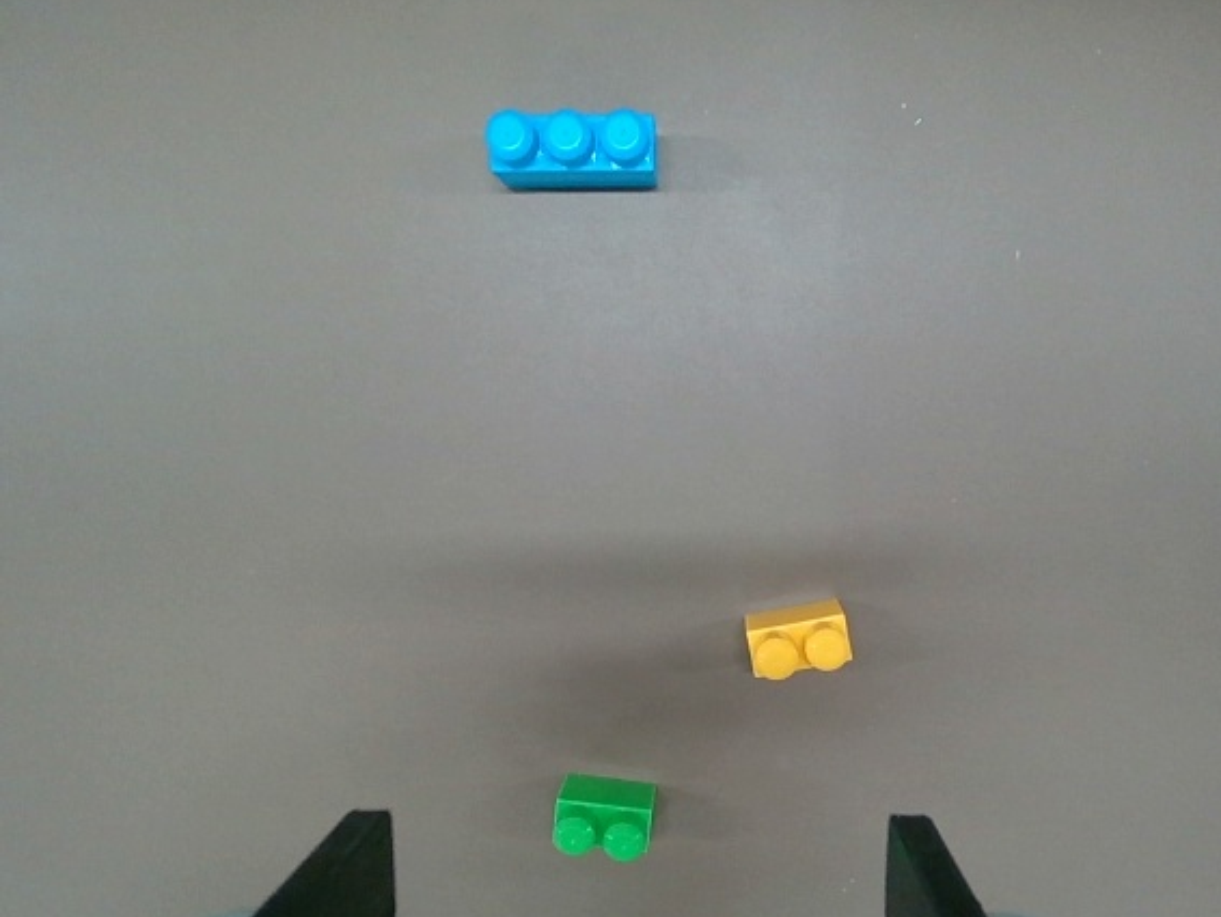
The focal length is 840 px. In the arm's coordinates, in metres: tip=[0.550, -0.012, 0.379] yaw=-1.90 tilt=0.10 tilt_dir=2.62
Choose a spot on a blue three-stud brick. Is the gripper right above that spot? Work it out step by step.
Blue three-stud brick: pixel (568, 149)
Spot straight below the gripper: (692, 503)
Gap right in the picture ~ -0.064 m
Gap up in the picture ~ 0.208 m
Picture right, in the arm's axes = (cos(yaw), sin(yaw)) = (cos(-1.90), sin(-1.90)) = (-0.323, -0.946)
Picture up, in the arm's axes = (-sin(yaw), cos(yaw)) = (0.946, -0.323)
Move = gap right * picture right + gap up * picture up = -0.064 * (-0.323, -0.946) + 0.208 * (0.946, -0.323) = (0.217, -0.007) m
Goal = tip + move = (0.550, -0.012) + (0.217, -0.007) = (0.767, -0.019) m
Length of the move = sqrt(0.217**2 + (-0.007)**2) = 0.217 m
Lined up (within 0.02 m)? 0.217 >= 0.02, so no
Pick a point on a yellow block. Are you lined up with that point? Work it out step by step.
Yellow block: pixel (788, 637)
Spot straight below the gripper: (692, 503)
Gap right in the picture ~ 0.058 m
Gap up in the picture ~ -0.075 m
Picture right, in the arm's axes = (cos(yaw), sin(yaw)) = (cos(-1.90), sin(-1.90)) = (-0.323, -0.946)
Picture up, in the arm's axes = (-sin(yaw), cos(yaw)) = (0.946, -0.323)
Move = gap right * picture right + gap up * picture up = 0.058 * (-0.323, -0.946) + (-0.075) * (0.946, -0.323) = (-0.090, -0.031) m
Goal = tip + move = (0.550, -0.012) + (-0.090, -0.031) = (0.460, -0.043) m
Length of the move = sqrt((-0.090)**2 + (-0.031)**2) = 0.095 m
Lined up (within 0.02 m)? 0.095 >= 0.02, so no
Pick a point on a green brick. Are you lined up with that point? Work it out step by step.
Green brick: pixel (600, 810)
Spot straight below the gripper: (692, 503)
Gap right in the picture ~ -0.062 m
Gap up in the picture ~ -0.192 m
Picture right, in the arm's axes = (cos(yaw), sin(yaw)) = (cos(-1.90), sin(-1.90)) = (-0.323, -0.946)
Picture up, in the arm's axes = (-sin(yaw), cos(yaw)) = (0.946, -0.323)
Move = gap right * picture right + gap up * picture up = -0.062 * (-0.323, -0.946) + (-0.192) * (0.946, -0.323) = (-0.162, 0.121) m
Goal = tip + move = (0.550, -0.012) + (-0.162, 0.121) = (0.388, 0.109) m
Length of the move = sqrt((-0.162)**2 + 0.121**2) = 0.202 m
Lined up (within 0.02 m)? 0.202 >= 0.02, so no
